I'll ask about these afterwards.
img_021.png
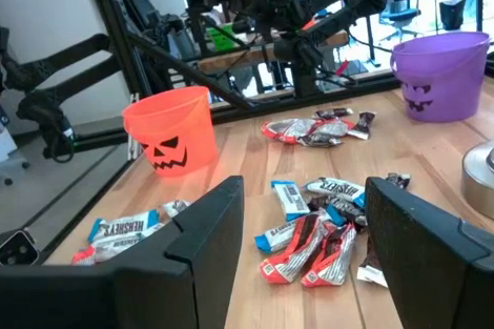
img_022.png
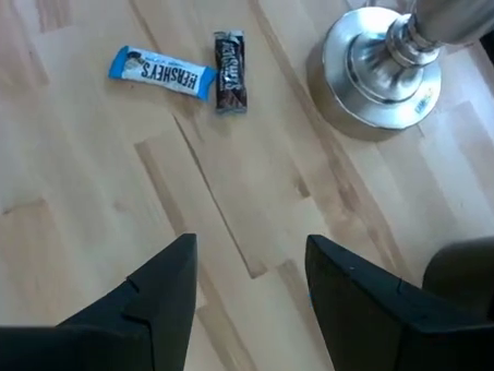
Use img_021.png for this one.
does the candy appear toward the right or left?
right
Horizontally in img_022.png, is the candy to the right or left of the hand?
left
